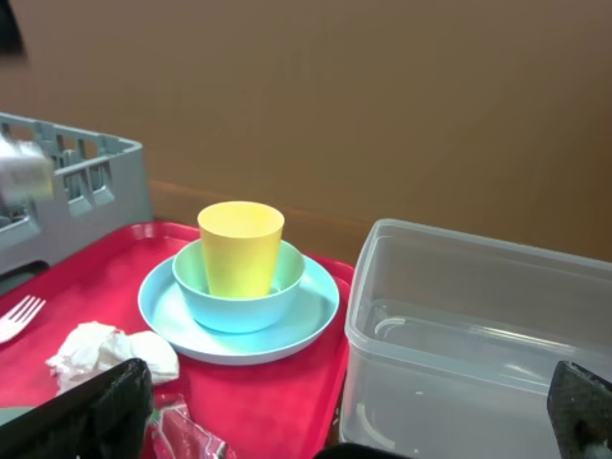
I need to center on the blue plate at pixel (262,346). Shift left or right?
Left.
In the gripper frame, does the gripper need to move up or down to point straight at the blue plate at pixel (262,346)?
Down.
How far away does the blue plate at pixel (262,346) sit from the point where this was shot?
Roughly 0.347 m.
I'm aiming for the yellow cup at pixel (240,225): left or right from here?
Left.
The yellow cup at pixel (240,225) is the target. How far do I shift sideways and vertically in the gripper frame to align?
0.102 m left; 0.082 m down.
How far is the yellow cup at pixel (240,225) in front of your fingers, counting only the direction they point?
Roughly 0.271 m.
